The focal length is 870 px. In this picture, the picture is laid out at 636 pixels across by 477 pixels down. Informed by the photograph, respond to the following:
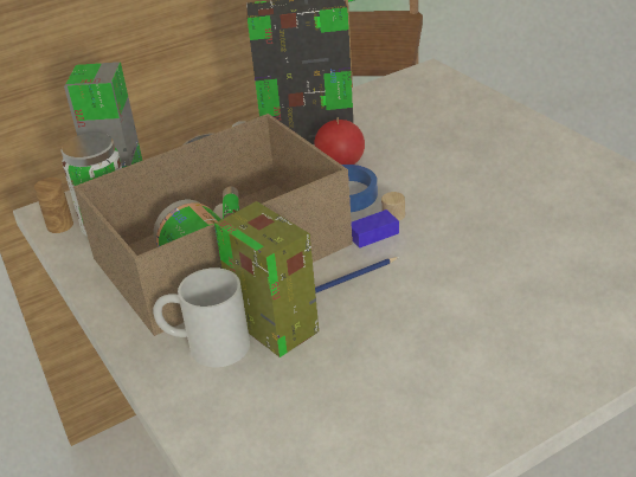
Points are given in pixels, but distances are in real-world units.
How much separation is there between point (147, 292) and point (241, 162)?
0.308m

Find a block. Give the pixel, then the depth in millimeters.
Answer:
[374,229], 1178 millimeters

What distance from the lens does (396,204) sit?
1.210 meters

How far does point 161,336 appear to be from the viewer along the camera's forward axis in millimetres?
1067

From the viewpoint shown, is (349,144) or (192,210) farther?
(349,144)

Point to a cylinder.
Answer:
(53, 205)

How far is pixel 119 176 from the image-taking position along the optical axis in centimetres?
116.3

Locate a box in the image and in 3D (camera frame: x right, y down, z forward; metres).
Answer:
[302, 60], at (-0.024, -0.271, 1.329)

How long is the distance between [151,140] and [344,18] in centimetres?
60.1

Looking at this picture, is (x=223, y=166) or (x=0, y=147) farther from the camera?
(x=0, y=147)

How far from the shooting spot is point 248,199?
4.250 ft

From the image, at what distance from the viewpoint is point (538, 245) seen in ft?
3.809

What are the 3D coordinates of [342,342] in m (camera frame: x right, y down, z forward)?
(0.030, 0.124, 1.037)

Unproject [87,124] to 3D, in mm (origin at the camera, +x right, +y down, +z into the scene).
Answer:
(-328, -162, 1232)

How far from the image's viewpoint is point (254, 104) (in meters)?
1.843

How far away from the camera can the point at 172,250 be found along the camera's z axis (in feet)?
3.354

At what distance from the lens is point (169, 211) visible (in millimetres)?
1135

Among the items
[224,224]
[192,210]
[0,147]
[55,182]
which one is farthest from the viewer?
[0,147]

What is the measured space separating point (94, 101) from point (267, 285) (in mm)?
431

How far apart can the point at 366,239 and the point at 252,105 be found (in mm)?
748
